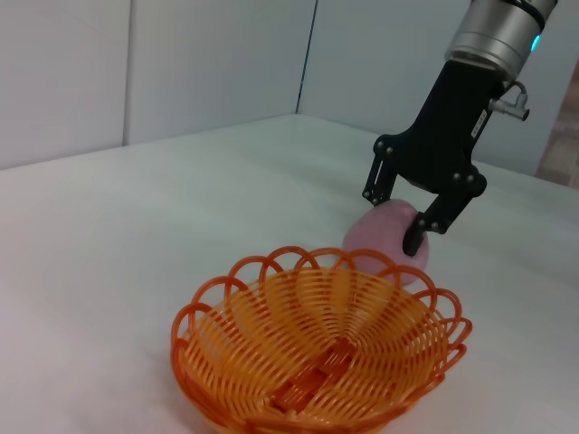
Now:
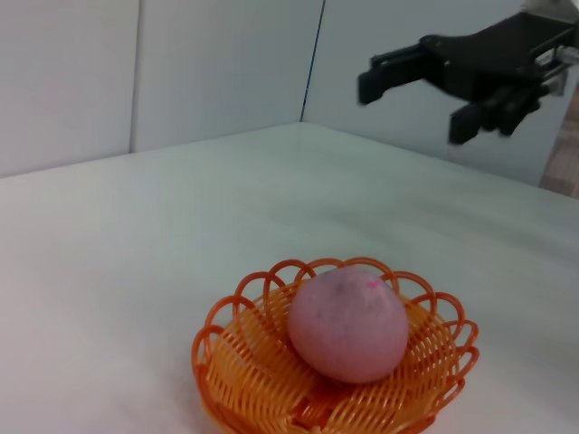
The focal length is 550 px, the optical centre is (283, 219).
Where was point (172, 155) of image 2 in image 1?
[165, 148]
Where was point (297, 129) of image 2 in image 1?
[292, 121]
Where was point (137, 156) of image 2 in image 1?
[130, 149]
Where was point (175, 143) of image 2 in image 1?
[169, 135]
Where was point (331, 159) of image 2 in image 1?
[326, 151]
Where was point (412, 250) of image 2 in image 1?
hidden
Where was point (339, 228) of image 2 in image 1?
[334, 219]
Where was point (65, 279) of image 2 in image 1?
[55, 271]
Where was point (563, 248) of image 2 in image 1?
[559, 238]
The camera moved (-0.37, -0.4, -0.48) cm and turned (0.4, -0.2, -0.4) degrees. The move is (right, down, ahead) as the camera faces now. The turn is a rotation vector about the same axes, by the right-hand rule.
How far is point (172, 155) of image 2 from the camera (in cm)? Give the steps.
Match in image 1: (165, 148)
Lens distortion: small
With the camera's turn undone = (165, 148) rotated by (-0.4, 0.2, 0.4) degrees = (168, 151)
Disparity in x = 168 − 172 = -4 px, too small to triangulate
Depth by eye ≈ 62.8 cm
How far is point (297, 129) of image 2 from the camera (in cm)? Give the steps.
Match in image 1: (292, 121)
Lens distortion: small
With the camera's turn undone = (292, 121) rotated by (-0.4, 0.2, 0.4) degrees = (295, 125)
Disparity in y = 125 − 129 = -4 px, too small to triangulate
Depth by eye ≈ 85.5 cm
